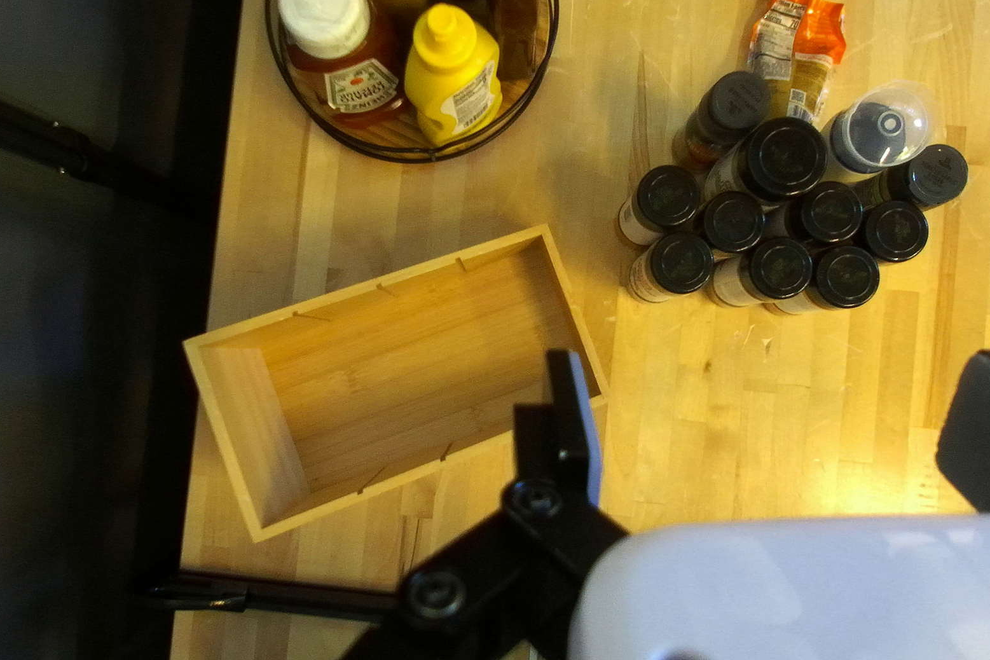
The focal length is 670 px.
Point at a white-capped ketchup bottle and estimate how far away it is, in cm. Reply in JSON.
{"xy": [325, 50], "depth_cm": 42.4}
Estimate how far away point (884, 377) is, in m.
0.567
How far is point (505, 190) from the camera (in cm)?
58.3
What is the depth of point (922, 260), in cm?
56.9
